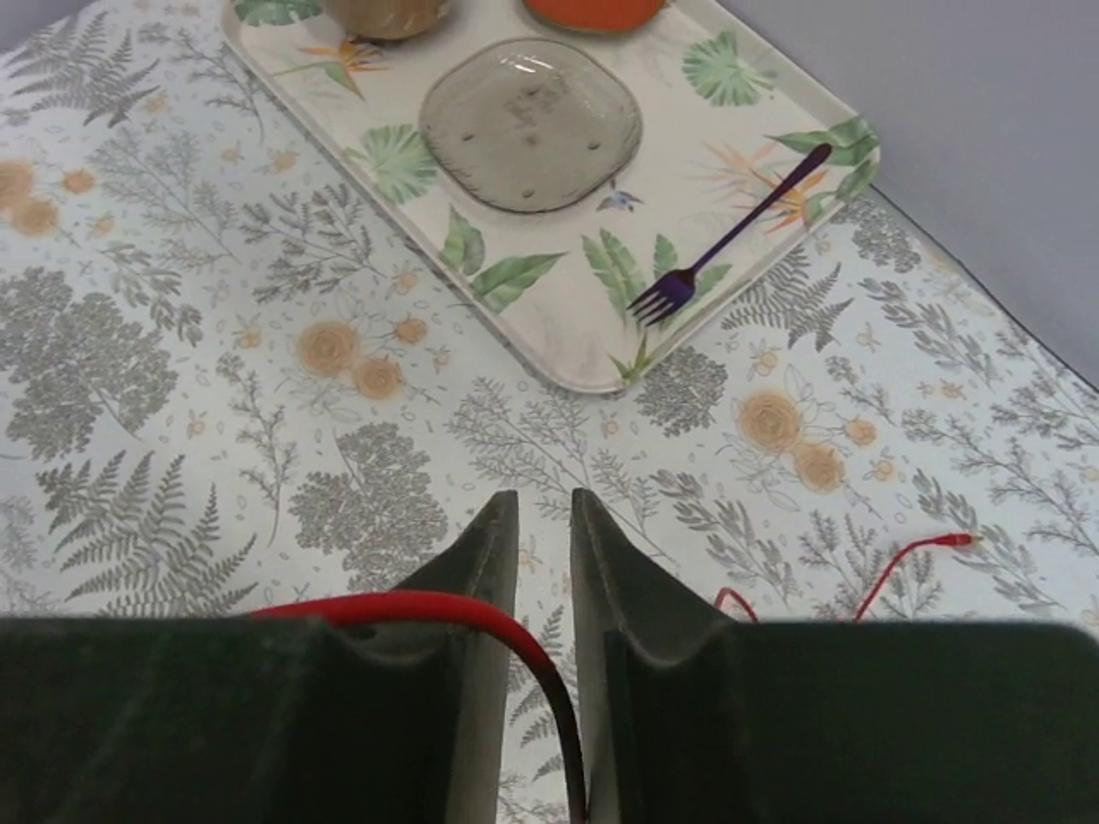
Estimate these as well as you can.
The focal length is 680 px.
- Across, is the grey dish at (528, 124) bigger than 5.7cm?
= Yes.
